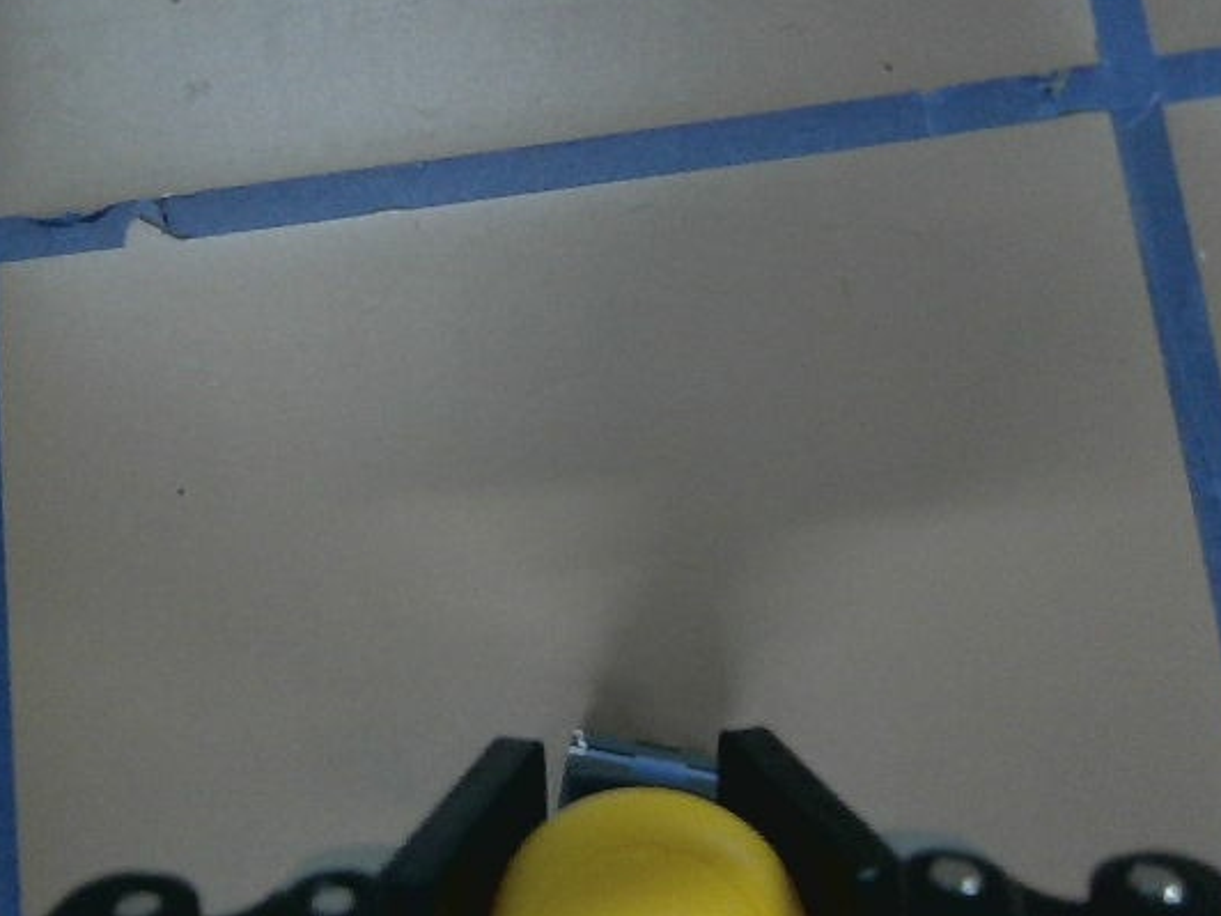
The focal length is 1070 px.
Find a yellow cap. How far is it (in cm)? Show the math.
Position in the image: (643, 868)
Endpoints: (508, 871), (783, 871)
Size in the image = 783 − 508 = 275 px
Real size ≈ 3.0 cm
Depth = focal length × real size ÷ size in the image = 1070 × 3.0 ÷ 275 = 11.7 cm
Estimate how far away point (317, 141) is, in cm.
22.6
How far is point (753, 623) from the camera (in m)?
0.20
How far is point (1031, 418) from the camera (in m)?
0.20
